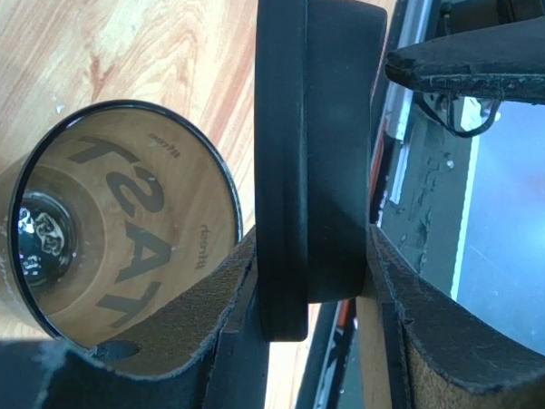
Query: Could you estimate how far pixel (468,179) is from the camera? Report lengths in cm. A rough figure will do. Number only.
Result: 57
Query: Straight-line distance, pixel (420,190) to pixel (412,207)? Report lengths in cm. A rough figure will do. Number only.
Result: 2
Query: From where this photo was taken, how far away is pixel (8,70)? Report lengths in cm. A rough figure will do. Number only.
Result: 27
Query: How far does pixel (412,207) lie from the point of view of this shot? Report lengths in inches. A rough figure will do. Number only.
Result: 19
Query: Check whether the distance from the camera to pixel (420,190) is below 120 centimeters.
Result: yes
